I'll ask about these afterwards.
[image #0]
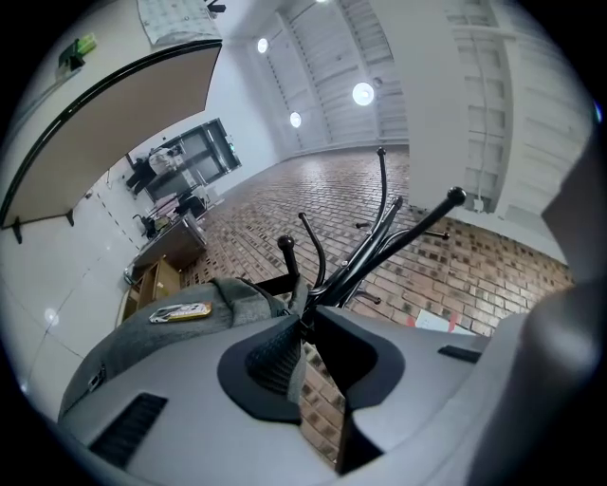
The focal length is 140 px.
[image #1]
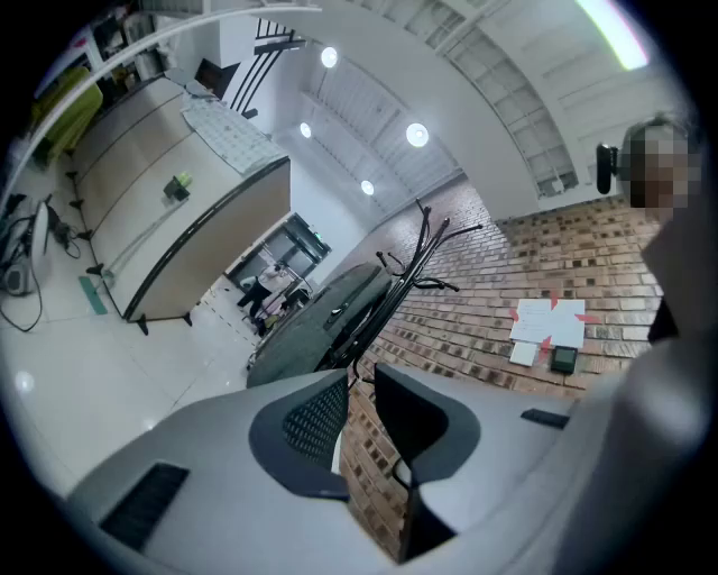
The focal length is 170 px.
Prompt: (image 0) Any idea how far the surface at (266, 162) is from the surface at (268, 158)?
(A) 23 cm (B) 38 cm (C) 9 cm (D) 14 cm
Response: D

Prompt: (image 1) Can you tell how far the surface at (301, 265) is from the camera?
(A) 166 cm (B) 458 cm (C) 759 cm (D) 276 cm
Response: B

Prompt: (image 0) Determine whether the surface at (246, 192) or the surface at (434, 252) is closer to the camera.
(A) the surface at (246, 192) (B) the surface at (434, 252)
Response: B

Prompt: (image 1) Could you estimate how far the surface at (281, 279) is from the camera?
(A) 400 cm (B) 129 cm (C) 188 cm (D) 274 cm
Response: A

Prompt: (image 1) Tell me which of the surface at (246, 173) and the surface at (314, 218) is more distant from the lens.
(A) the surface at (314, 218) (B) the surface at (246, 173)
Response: A

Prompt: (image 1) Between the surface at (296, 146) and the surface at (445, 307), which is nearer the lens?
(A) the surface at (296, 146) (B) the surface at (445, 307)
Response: B

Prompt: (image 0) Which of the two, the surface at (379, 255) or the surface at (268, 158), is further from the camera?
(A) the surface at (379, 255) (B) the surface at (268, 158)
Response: B

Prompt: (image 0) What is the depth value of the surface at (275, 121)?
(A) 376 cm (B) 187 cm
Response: A

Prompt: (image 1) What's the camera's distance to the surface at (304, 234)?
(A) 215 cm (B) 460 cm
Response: B

